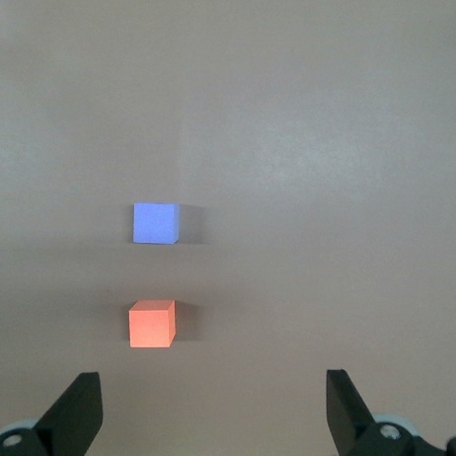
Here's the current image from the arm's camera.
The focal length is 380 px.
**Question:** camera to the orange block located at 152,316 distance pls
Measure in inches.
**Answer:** 23.5

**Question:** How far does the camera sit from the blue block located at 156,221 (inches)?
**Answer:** 22.7

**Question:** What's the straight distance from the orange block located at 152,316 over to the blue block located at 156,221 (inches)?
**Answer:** 5.9

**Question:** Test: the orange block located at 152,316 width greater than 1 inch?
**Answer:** yep

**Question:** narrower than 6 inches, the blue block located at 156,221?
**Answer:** yep

